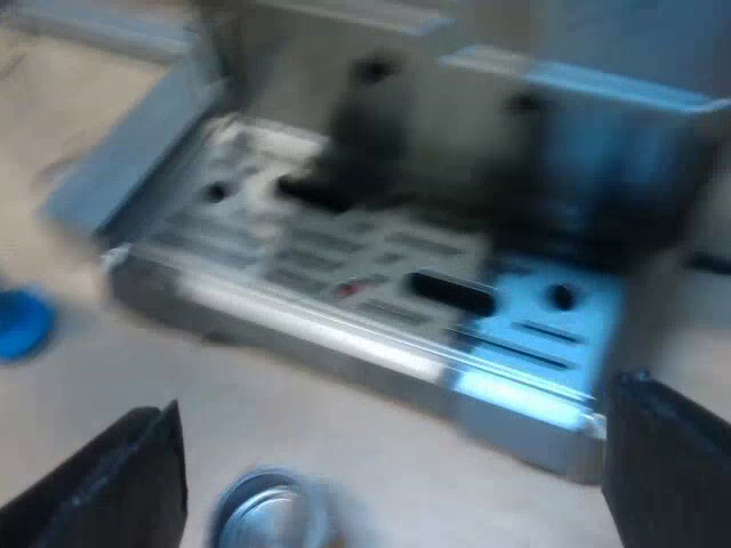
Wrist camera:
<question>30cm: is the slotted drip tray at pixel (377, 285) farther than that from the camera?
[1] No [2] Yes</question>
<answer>2</answer>
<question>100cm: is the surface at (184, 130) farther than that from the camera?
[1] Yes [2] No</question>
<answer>2</answer>
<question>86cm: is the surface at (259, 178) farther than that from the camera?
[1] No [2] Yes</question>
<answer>1</answer>
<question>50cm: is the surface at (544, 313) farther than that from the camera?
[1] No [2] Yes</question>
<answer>1</answer>
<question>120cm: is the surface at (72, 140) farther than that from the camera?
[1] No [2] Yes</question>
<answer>1</answer>
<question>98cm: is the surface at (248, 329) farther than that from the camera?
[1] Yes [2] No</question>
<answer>2</answer>
